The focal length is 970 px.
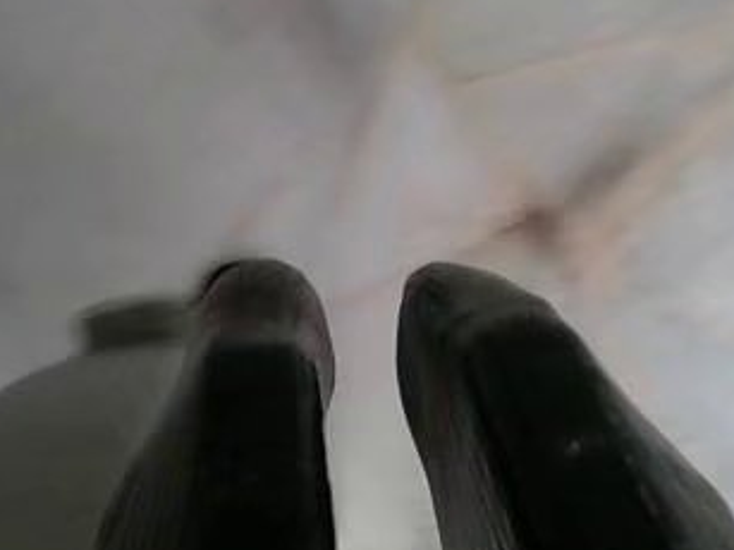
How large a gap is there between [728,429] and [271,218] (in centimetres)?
31.1

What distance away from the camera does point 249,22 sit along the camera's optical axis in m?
0.612

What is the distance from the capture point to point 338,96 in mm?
613

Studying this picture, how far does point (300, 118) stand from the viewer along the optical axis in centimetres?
61.2

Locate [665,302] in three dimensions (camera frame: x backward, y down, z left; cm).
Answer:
(-62.2, 1.6, -18.3)

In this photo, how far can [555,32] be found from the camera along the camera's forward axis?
61.7 centimetres

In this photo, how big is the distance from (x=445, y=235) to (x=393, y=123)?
0.079 metres

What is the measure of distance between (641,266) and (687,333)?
4.9 cm

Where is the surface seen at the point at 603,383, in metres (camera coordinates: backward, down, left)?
(-0.073, 0.008, -0.017)

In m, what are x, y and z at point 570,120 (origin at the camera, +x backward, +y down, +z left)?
(-0.618, -0.097, -0.126)

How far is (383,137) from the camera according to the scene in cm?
61.4

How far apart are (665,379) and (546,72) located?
0.204 metres

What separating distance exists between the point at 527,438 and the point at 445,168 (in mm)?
555

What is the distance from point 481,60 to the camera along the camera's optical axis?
0.616 metres

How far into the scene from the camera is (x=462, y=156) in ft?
2.021

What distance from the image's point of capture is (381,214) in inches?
24.20

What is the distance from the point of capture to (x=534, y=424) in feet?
0.223
